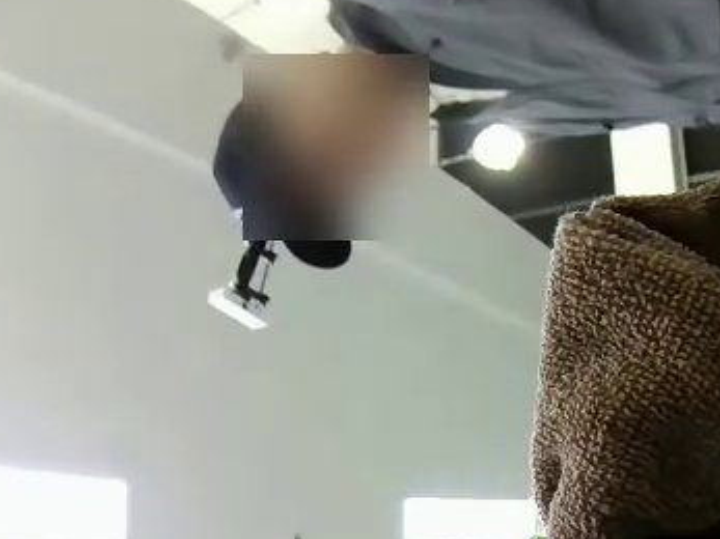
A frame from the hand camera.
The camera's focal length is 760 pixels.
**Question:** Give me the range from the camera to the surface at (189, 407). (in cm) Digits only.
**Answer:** 202

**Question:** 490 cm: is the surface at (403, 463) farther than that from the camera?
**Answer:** No.

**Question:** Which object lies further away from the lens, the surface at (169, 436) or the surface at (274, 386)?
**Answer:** surface at (274, 386)

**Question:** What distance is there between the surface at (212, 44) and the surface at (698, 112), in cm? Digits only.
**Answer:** 194

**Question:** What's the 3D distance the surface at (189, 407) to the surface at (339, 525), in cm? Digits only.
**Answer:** 70

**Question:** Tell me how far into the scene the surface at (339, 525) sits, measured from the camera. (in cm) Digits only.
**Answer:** 237

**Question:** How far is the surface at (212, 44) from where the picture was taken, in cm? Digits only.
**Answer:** 234

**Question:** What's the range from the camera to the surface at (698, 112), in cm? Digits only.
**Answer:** 67

